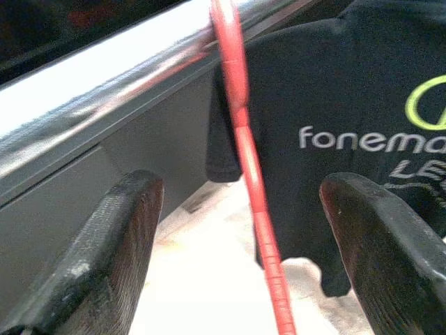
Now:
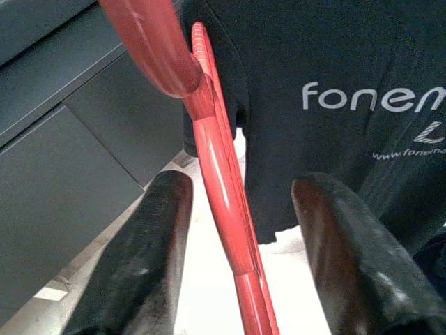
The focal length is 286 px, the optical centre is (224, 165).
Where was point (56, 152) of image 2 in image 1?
[89, 184]
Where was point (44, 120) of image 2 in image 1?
[85, 156]
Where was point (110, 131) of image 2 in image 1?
[135, 170]
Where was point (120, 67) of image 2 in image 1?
[150, 117]
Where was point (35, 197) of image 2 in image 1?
[64, 224]
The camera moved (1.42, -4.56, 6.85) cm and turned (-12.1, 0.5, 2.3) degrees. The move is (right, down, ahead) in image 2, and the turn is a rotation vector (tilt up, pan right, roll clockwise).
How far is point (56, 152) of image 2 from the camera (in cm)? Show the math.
Same point in image 1: (89, 184)
Lens distortion: small
Corrected for the turn = (89, 184) rotated by (12.1, -0.5, -2.3) degrees = (85, 129)
Shift in x = 85 − 56 = 29 px
Pixels from centre = 85 − 224 = -139 px
Depth = (focal length × move right − pixels from centre × move ahead) ÷ shift = (286 × 1.42 − (-139) × 6.85) ÷ 29 = (406.12 − (-952.15)) ÷ 29 = 1358.27 ÷ 29 = 46.8 cm
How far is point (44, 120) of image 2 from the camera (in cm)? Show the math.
Same point in image 1: (85, 156)
Lens distortion: small
Corrected for the turn = (85, 156) rotated by (12.1, -0.5, -2.3) degrees = (77, 100)
Shift in x = 77 − 44 = 33 px
Pixels from centre = 77 − 224 = -147 px
Depth = (focal length × move right − pixels from centre × move ahead) ÷ shift = (286 × 1.42 − (-147) × 6.85) ÷ 33 = (406.12 − (-1006.95)) ÷ 33 = 1413.07 ÷ 33 = 42.8 cm
